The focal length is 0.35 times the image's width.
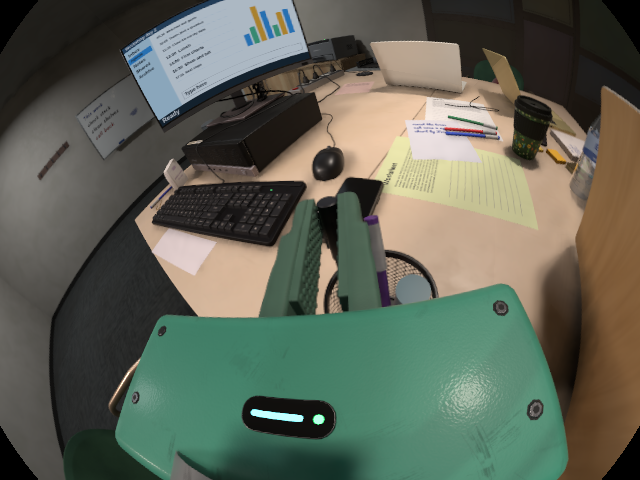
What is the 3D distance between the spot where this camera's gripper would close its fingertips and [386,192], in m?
0.24

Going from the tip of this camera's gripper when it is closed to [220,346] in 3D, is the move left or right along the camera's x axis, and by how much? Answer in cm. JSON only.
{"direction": "left", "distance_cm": 3.2}

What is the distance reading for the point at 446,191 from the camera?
319mm

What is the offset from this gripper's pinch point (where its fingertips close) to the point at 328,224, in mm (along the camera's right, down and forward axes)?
(-2, 18, -21)

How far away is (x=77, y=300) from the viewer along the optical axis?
172.3cm

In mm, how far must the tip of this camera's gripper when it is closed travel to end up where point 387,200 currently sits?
222

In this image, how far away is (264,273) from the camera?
1.013 feet

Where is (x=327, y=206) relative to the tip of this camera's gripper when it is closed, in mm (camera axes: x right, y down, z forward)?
(-3, 9, -28)

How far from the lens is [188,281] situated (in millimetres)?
337

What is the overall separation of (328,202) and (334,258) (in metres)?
0.04

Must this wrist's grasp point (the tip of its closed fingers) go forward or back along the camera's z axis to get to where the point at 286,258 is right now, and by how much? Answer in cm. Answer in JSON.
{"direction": "back", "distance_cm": 5.5}

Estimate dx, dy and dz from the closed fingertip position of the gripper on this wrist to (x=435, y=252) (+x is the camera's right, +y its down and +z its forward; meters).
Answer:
(0.142, 0.043, 0.117)

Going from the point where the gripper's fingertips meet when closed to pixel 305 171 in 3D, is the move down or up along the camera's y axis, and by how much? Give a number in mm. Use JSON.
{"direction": "up", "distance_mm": 115}

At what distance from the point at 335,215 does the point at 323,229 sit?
1.4cm

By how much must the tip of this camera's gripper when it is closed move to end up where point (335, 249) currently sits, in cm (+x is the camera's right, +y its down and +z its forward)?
(0.2, 3.3, -0.9)

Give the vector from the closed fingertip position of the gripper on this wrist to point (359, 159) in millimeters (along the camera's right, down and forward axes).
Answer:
(74, -137, 286)

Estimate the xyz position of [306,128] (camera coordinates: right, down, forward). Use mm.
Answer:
(-37, -309, 566)

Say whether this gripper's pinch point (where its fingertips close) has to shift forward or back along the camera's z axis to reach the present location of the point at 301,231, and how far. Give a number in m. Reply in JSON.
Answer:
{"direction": "back", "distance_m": 0.042}

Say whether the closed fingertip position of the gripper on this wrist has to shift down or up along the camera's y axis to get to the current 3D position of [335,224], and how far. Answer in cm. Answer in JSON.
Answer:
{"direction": "down", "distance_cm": 1.8}
